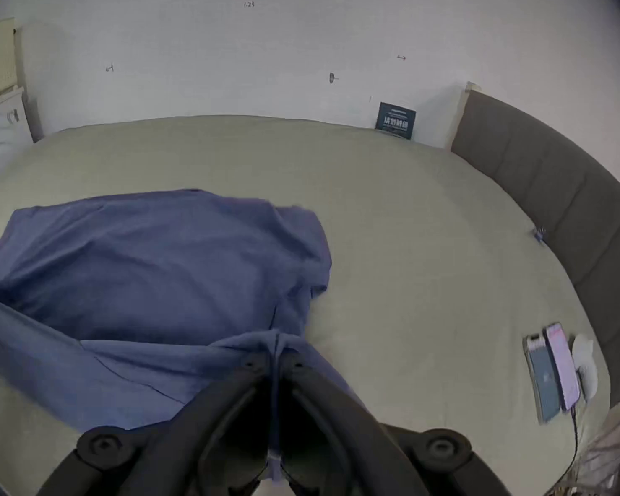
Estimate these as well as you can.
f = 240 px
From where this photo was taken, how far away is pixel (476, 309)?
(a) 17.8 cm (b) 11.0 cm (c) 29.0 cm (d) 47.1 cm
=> (c) 29.0 cm
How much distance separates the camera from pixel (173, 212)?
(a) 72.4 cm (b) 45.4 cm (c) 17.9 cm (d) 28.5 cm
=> (d) 28.5 cm
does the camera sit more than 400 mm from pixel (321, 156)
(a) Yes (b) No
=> (a) Yes
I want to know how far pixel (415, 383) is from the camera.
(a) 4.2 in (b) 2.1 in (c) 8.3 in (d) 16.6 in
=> (c) 8.3 in
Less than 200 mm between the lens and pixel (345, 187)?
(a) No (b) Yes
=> (a) No
